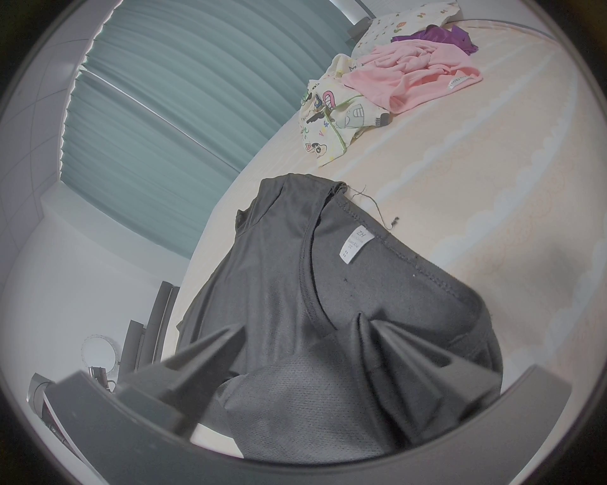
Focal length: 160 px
Point (x=170, y=350): less than 90 centimeters from camera? (yes/no)
Yes

Looking at this photo, what's the depth of point (x=297, y=213)?
20.6 centimeters

Tell me the distance from the viewpoint to point (x=380, y=147).
16.7 centimeters

